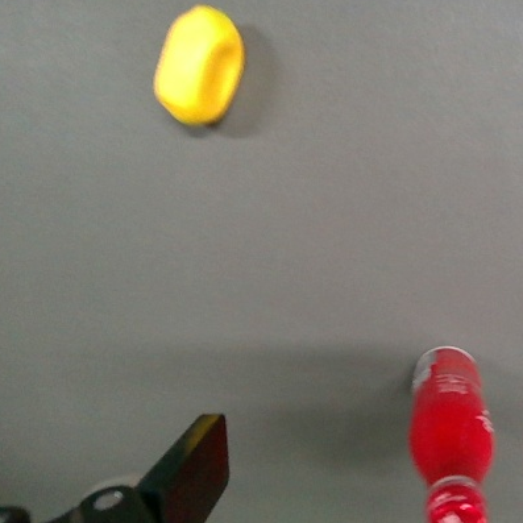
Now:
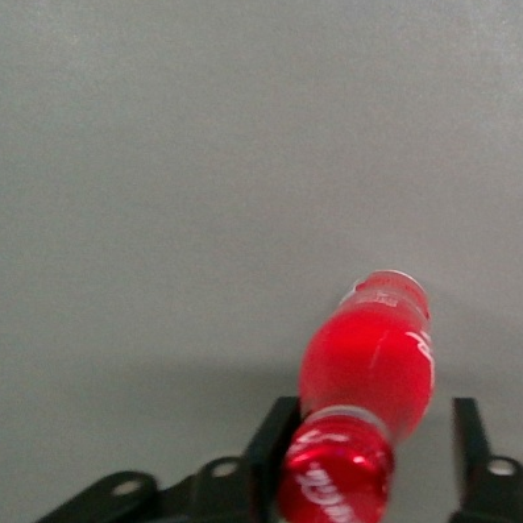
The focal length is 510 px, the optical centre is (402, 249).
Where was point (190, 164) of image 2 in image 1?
[300, 272]
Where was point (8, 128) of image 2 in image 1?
[169, 250]
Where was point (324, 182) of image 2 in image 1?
[398, 283]
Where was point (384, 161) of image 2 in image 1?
[441, 268]
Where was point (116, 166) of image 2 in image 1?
[247, 275]
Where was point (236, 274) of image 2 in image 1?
[335, 350]
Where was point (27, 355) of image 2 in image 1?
[183, 409]
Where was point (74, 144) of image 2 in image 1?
[216, 260]
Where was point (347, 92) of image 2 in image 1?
[413, 220]
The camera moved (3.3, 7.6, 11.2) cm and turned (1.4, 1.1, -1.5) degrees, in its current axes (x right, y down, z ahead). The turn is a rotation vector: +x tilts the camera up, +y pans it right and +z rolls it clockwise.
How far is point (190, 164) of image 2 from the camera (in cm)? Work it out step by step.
In image 1: (300, 272)
Lens distortion: small
Corrected for the turn = (300, 272) rotated by (-1.4, -1.1, 1.5) degrees = (289, 282)
Parallax in y = 282 − 164 = 118 px
Pixels from centre = 282 − 249 = 33 px
Depth = (focal length × move down − pixels from centre × move ahead) ÷ parallax = (510 × 7.6 − 33 × 11.2) ÷ 118 = (3876 − 369.6) ÷ 118 = 3506.4 ÷ 118 = 29.7 cm
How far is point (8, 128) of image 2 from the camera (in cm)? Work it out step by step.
In image 1: (169, 250)
Lens distortion: too large to triangulate
Depth by eye ≈ 29.2 cm
